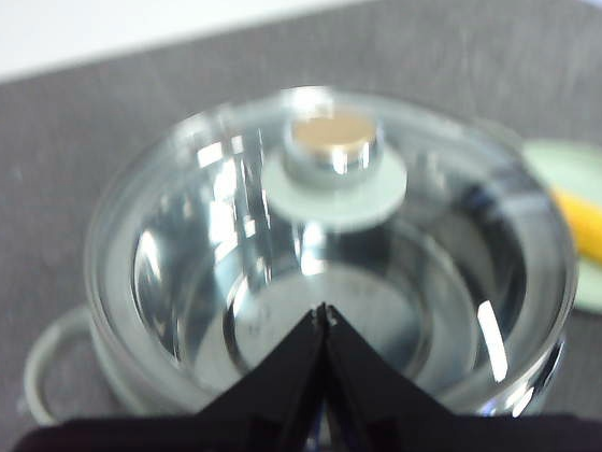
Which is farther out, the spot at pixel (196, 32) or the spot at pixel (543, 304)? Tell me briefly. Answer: The spot at pixel (196, 32) sits farther back.
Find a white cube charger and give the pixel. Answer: I'd need a view that shows the white cube charger, and this one doesn't.
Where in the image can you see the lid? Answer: (326, 256)
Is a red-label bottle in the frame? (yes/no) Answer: No
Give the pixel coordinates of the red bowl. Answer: The camera can't see the red bowl from here.
